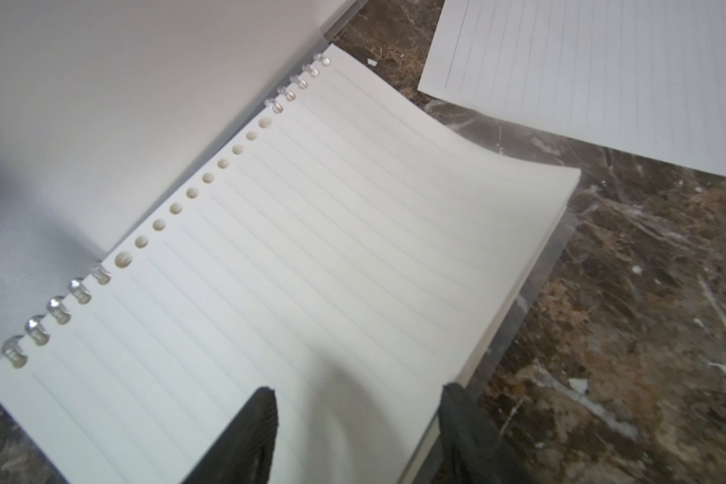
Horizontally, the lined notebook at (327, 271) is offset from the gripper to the left.
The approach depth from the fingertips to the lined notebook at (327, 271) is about 2.0 in.
